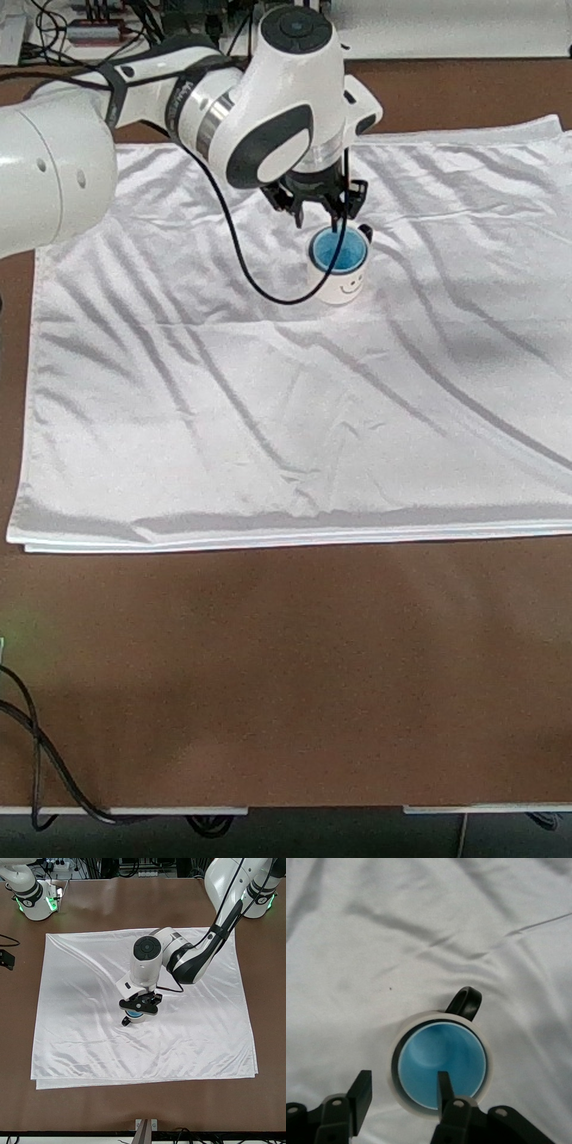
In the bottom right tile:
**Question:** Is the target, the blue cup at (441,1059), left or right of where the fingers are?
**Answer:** Right.

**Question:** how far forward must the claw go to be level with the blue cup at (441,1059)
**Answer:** 10 cm.

